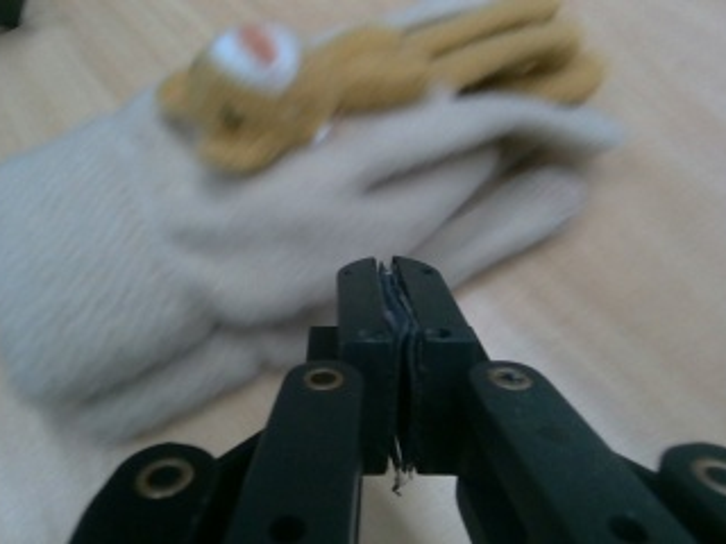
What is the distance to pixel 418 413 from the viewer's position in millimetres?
75

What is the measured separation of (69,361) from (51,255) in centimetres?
2.8

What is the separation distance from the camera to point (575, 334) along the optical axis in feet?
0.48

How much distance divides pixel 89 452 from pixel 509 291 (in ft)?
0.43

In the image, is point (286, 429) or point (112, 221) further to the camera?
point (112, 221)

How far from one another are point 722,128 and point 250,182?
16.7 centimetres

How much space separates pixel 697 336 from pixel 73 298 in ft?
0.56

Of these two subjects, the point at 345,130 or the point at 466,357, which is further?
the point at 345,130

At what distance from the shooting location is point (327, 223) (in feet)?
0.41

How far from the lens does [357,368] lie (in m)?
0.07

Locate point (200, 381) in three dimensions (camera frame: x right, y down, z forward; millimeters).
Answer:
(-45, 31, 136)

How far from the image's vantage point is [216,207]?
0.12m

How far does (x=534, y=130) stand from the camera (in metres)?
0.15

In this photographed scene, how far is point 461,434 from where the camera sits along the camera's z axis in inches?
2.96

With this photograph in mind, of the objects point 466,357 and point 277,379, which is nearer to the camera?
point 466,357

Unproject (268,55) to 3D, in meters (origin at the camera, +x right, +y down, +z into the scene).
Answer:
(-0.022, -0.051, 0.114)

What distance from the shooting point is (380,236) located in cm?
12.3
